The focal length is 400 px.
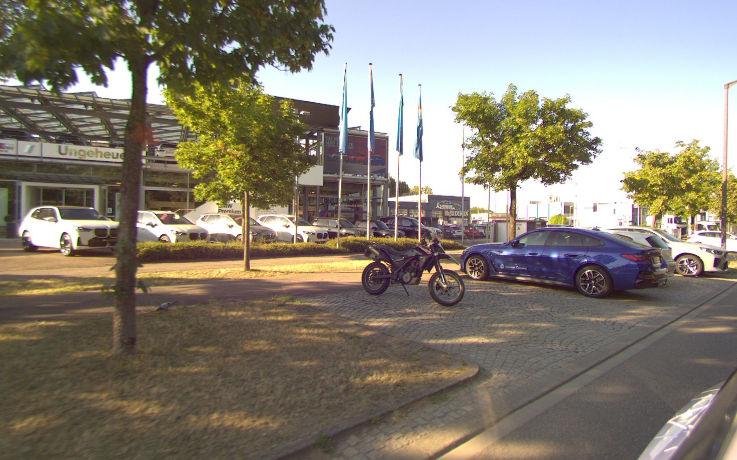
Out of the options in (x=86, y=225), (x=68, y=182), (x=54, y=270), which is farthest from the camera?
(x=68, y=182)

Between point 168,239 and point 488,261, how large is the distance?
459 inches

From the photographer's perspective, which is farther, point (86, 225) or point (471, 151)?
point (471, 151)

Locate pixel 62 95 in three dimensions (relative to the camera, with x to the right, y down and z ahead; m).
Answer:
(-3.10, -1.31, 3.99)

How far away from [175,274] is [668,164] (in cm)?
2069

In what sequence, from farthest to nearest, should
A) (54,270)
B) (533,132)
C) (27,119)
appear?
1. (27,119)
2. (533,132)
3. (54,270)

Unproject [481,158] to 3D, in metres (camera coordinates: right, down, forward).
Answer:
(5.64, -3.43, 20.32)

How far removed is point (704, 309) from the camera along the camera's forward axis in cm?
777

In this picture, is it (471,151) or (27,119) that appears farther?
(27,119)

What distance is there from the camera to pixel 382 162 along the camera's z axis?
2893 centimetres

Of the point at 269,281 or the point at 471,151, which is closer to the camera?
the point at 269,281

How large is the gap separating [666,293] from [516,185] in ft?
36.8

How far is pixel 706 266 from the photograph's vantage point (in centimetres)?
1326

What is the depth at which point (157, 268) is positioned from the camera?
1079 cm

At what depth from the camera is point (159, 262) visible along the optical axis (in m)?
11.9

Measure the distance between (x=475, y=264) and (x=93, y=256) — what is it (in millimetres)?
12153

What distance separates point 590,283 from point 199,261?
421 inches

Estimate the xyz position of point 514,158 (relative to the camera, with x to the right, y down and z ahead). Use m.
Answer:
(6.63, -3.12, 18.51)

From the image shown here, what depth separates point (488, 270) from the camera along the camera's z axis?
10701mm

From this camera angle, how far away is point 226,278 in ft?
31.2

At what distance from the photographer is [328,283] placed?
9.28 meters

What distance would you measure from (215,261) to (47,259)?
16.1 feet

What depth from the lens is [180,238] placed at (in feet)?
49.7
